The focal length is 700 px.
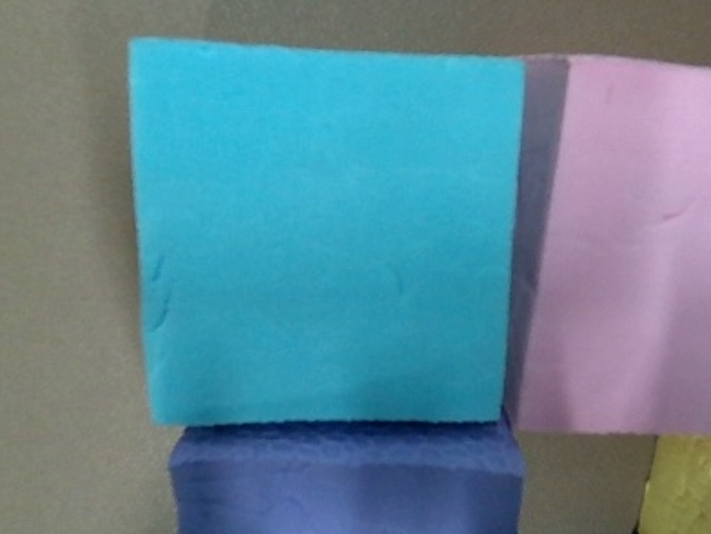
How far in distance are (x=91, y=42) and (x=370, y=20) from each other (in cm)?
6.1

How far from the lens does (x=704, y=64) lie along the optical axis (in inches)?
6.33

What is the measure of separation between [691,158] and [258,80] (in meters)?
0.065

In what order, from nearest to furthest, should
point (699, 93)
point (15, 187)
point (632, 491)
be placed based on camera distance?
1. point (699, 93)
2. point (15, 187)
3. point (632, 491)

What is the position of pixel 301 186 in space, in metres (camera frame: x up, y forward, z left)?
(0.012, 0.103, 0.008)

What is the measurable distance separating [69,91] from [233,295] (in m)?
0.080

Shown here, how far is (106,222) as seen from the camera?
16.7cm

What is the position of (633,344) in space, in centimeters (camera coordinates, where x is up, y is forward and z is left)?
(-1.3, 11.1, -4.5)

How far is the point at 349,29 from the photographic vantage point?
0.157 meters

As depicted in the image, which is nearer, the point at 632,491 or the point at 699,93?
the point at 699,93

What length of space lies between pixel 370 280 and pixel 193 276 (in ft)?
0.087

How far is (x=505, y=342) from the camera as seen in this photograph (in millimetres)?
112

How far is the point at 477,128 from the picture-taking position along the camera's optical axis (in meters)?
0.102

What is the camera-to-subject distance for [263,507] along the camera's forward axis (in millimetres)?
110

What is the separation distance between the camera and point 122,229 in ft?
0.548

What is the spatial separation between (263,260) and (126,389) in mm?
89

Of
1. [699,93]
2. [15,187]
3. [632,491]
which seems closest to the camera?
[699,93]

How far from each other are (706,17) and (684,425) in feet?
0.324

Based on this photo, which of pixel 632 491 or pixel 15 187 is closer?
pixel 15 187

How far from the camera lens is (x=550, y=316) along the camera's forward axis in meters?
0.110

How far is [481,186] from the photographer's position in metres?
0.104

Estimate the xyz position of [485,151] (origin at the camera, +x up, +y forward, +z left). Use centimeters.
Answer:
(1.7, 10.3, -1.9)
